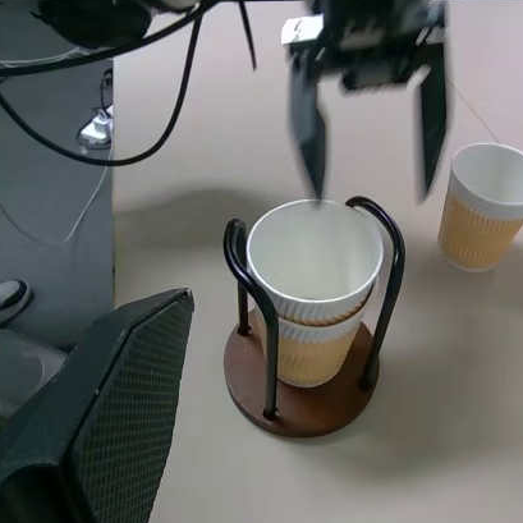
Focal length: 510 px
Can I get the width of the paper cup @ x=315, y=252?
A) 68 mm
B) 131 mm
Answer: A)
depth of the holder
A) 219 mm
B) 318 mm
C) 461 mm
D) 667 mm
Answer: B)
Camera-to-paper cup @ x=315, y=252 range?
A) 423 mm
B) 205 mm
C) 143 mm
D) 295 mm
Answer: D)
